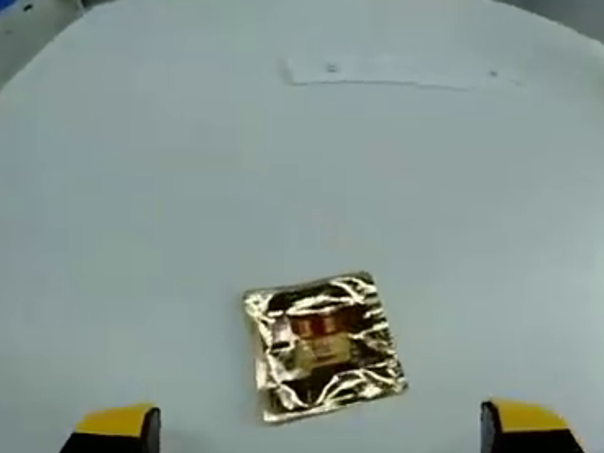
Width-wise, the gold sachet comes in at 6cm.
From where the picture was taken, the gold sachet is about 15cm away.
